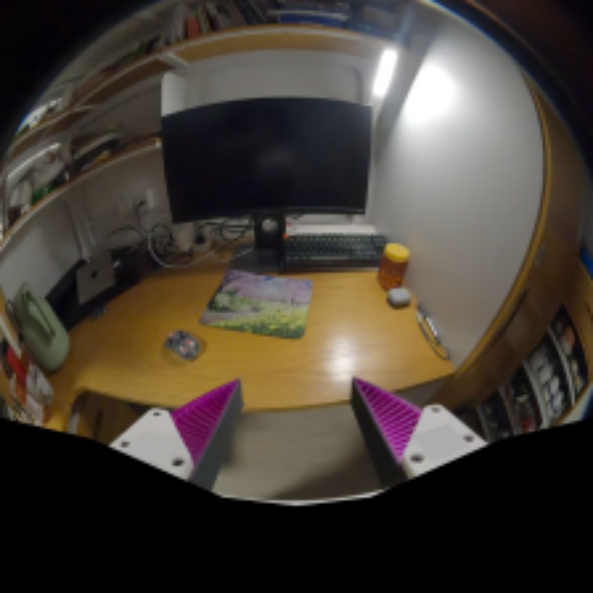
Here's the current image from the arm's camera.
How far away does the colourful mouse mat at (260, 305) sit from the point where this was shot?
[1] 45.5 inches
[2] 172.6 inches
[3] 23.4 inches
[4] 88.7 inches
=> [3] 23.4 inches
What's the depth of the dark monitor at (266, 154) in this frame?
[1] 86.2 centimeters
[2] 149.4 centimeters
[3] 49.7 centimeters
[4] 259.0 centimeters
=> [3] 49.7 centimeters
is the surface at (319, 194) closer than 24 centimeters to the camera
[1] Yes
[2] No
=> [2] No
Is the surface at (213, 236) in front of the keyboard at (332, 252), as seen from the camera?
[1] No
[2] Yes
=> [1] No
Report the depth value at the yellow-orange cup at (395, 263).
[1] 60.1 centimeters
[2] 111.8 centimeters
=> [1] 60.1 centimeters
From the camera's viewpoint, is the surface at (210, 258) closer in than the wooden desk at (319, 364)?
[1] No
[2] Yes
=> [1] No
